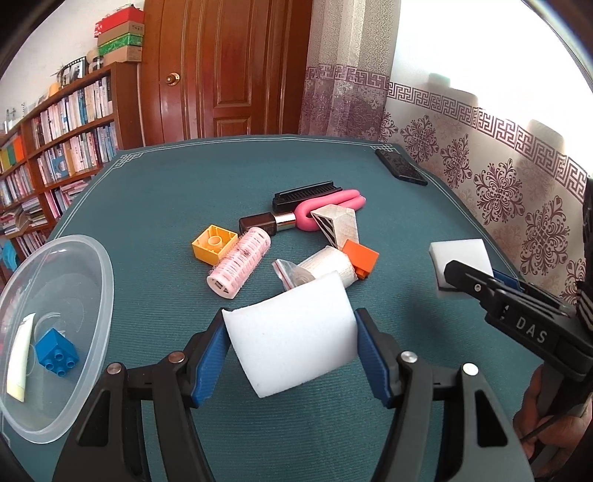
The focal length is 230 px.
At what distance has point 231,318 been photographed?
95 mm

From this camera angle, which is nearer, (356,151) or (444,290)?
(444,290)

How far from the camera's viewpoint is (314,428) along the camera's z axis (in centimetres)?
11.6

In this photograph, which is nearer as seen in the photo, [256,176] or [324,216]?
[324,216]

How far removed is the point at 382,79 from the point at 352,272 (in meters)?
0.607

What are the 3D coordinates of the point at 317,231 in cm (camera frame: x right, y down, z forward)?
(2.8, -2.4, 25.6)

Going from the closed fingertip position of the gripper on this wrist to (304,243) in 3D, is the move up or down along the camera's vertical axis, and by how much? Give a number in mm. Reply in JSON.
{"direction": "up", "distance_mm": 45}

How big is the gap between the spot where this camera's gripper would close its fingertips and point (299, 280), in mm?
41

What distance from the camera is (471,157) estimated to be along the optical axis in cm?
31.3

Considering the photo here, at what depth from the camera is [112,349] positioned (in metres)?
0.131

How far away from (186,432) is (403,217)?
1.081 feet

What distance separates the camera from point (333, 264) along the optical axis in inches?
6.80

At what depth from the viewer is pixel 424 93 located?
0.417 m

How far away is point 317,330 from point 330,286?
23mm

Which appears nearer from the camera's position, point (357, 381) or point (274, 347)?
point (274, 347)

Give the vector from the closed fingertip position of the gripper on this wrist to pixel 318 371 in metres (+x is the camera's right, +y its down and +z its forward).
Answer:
(0.013, 0.021, -0.033)

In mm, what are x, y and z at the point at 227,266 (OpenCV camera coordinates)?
(-51, 10, 176)

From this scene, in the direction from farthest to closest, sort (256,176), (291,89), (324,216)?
1. (291,89)
2. (256,176)
3. (324,216)

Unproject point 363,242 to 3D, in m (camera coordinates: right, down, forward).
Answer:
(0.081, -0.012, 0.249)

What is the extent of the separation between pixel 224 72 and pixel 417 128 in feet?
3.002

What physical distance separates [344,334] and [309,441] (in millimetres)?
83

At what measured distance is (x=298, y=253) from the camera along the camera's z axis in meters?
0.229

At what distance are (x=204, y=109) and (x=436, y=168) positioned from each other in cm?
105.6

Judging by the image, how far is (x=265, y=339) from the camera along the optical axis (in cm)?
9.4

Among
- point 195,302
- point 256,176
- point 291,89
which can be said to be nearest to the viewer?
point 195,302

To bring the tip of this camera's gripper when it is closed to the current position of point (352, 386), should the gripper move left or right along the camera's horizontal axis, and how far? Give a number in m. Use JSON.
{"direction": "right", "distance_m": 0.043}

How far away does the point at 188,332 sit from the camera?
15.7cm
